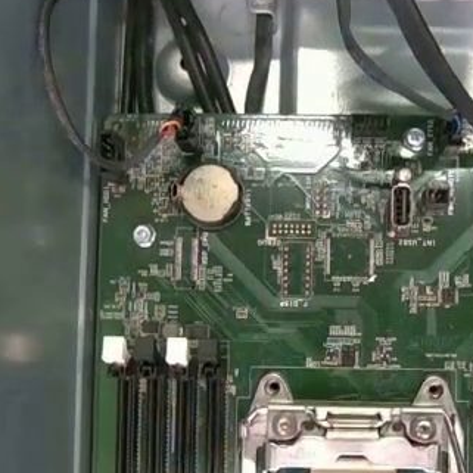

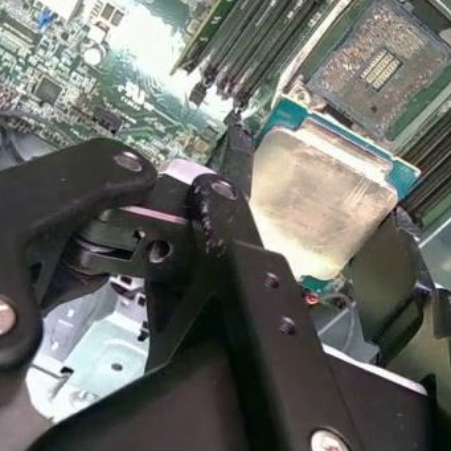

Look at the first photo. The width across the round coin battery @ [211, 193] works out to 2.2 centimeters.
